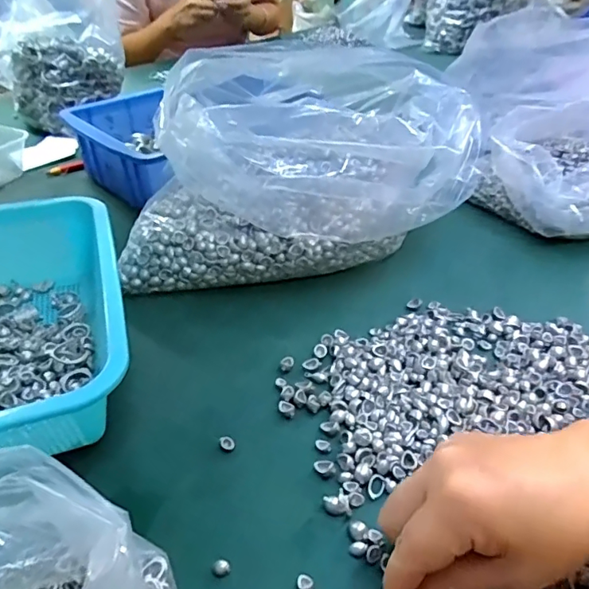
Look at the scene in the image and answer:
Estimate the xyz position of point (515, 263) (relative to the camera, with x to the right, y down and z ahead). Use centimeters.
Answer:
(22.6, -3.2, 51.4)

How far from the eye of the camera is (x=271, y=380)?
1.259 ft

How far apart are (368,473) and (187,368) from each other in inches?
6.26

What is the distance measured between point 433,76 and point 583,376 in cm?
31.0

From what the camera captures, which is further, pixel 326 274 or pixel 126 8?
pixel 126 8

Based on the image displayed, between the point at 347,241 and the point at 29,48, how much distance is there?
60.3cm

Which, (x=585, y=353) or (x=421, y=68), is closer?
(x=585, y=353)

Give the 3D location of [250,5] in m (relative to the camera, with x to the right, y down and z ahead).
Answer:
(-0.106, -0.693, 1.205)

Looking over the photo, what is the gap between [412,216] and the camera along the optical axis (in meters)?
0.456

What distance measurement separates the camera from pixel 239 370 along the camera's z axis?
38.9cm

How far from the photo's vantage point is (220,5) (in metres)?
1.130

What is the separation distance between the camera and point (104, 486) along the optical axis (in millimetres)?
309

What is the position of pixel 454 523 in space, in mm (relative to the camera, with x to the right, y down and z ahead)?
(69, 99, 217)

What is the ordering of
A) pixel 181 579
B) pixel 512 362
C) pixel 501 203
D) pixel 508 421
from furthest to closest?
pixel 501 203 → pixel 512 362 → pixel 508 421 → pixel 181 579

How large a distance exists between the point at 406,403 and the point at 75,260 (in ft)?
1.104

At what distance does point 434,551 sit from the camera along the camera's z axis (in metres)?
0.224

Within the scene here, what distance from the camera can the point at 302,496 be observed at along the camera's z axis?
311 millimetres

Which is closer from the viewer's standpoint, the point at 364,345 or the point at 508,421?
the point at 508,421

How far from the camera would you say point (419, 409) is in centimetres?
35.3

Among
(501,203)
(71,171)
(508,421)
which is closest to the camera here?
(508,421)

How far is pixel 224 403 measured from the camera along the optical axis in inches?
14.37

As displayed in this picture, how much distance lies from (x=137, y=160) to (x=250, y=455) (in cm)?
34.8

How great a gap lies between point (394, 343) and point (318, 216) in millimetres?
129
